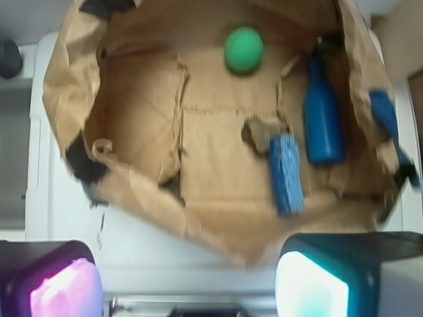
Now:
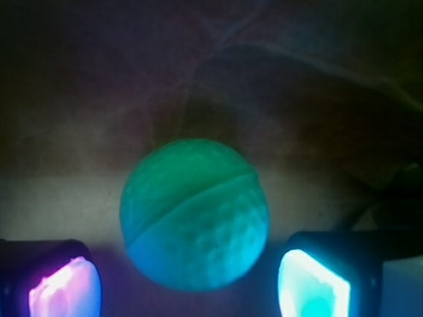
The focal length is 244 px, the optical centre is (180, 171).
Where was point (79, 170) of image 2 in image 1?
[207, 46]
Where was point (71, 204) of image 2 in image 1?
[204, 57]
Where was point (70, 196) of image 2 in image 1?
[204, 54]
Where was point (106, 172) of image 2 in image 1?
[215, 47]
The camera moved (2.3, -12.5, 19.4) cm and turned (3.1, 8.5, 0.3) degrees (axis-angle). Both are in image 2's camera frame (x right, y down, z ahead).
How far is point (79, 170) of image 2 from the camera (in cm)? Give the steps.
Match in image 1: (207, 46)
Lens distortion: small
With the camera's turn undone = (207, 46) rotated by (-3.1, -8.5, -0.3) degrees = (170, 63)
Parallax in y = 63 - 170 = -107 px
Pixels from centre = 63 - 171 = -108 px
Depth = (focal length · move down - pixels from centre · move ahead) / parallax = (244 · (-12.5) - (-108) · 19.4) / (-107) = (-3050 - (-2095.2)) / (-107) = -954.8 / (-107) = 8.9 cm
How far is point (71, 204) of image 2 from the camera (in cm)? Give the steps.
Match in image 1: (204, 57)
Lens distortion: small
With the camera's turn undone = (204, 57) rotated by (-3.1, -8.5, -0.3) degrees = (167, 73)
Parallax in y = 73 - 204 = -131 px
Pixels from centre = 73 - 171 = -98 px
Depth = (focal length · move down - pixels from centre · move ahead) / parallax = (244 · (-12.5) - (-98) · 19.4) / (-131) = (-3050 - (-1901.2)) / (-131) = -1148.8 / (-131) = 8.8 cm
